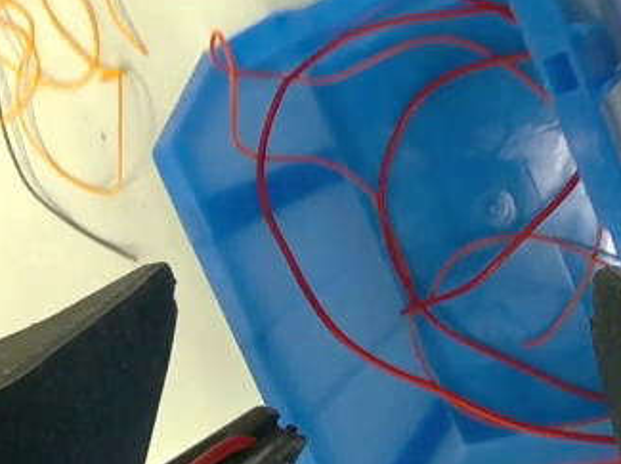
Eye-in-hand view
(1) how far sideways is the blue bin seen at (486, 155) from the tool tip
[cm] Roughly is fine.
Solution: right by 5
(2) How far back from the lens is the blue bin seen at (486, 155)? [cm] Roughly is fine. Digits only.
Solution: 34
